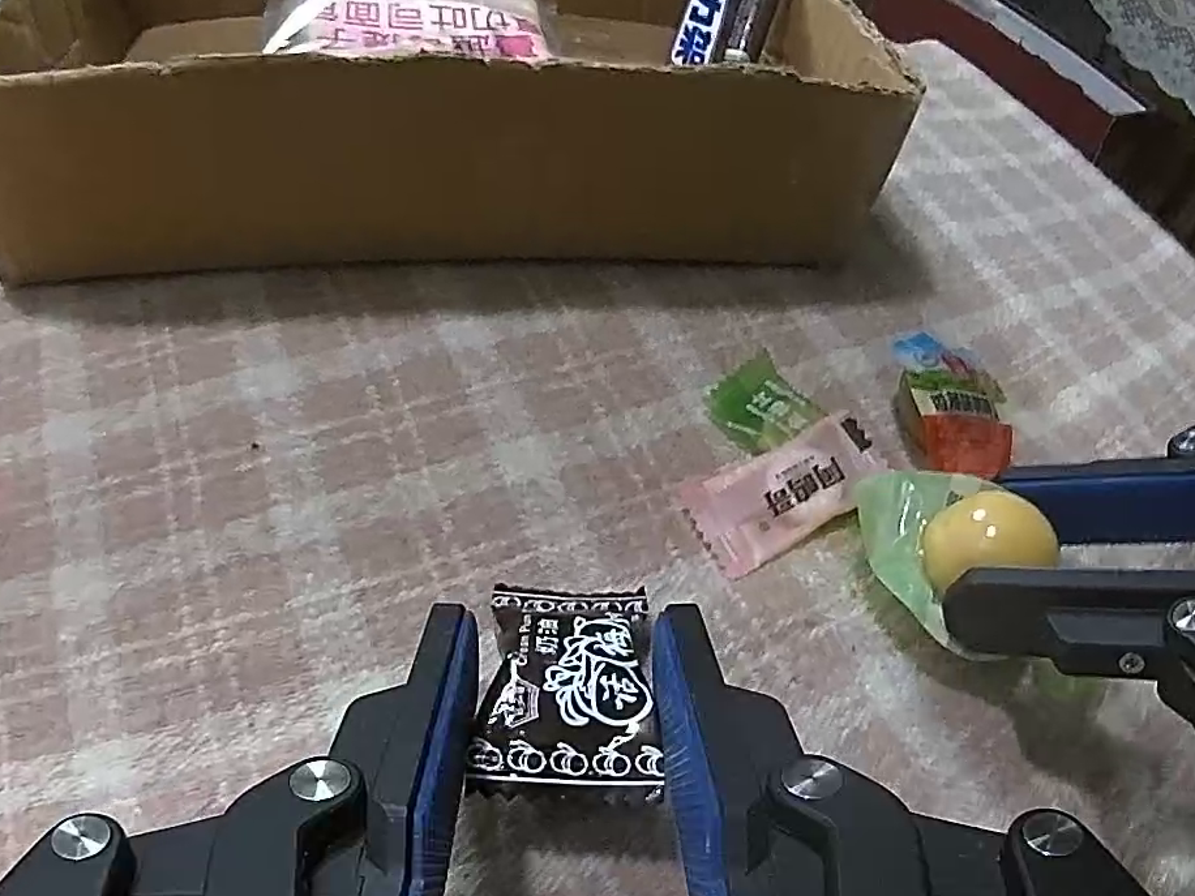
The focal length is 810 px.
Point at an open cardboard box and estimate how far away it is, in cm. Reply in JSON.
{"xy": [425, 168], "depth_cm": 17.8}
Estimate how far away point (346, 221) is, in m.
0.186
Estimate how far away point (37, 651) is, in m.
0.123
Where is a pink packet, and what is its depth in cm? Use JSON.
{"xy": [412, 12], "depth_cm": 21.6}
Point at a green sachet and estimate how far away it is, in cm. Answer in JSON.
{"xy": [758, 403], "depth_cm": 18.8}
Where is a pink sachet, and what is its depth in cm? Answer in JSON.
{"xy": [778, 501], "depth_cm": 17.0}
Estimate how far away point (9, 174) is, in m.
0.149
